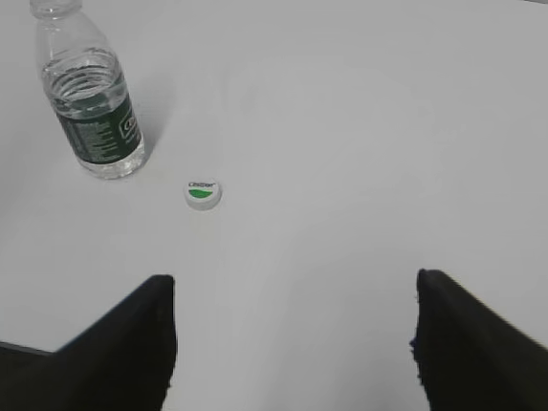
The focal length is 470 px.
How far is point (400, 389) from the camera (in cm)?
34.0
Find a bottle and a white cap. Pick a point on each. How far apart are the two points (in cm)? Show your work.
Bottle: pixel (82, 75), depth ≈ 34.5 cm
White cap: pixel (201, 193), depth ≈ 41.1 cm
Offset in the image plane ≈ 11.0 cm
Depth offset = 41.1 - 34.5 = 6.6 cm
Straight-line distance = √(offset in the image plane² + depth offset²) = √(11.0² + 6.6²) = 12.8 cm
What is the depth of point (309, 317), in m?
0.366
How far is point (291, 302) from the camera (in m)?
0.372
